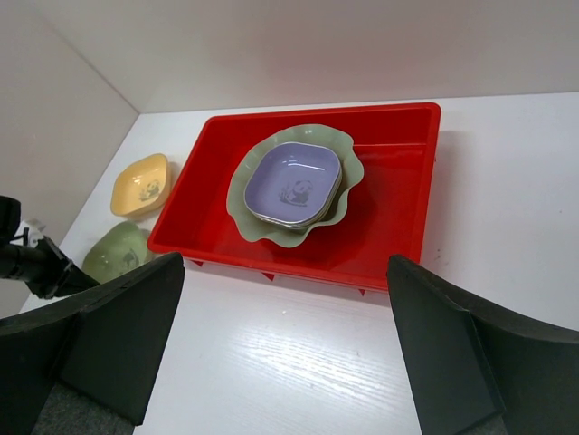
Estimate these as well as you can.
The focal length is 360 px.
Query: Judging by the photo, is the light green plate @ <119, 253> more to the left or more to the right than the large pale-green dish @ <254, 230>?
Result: left
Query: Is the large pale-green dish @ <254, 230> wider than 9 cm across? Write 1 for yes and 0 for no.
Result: 1
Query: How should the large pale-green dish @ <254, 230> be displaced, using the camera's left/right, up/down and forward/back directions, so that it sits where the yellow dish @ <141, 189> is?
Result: left by 28.3 cm, up by 8.0 cm, forward by 24.1 cm
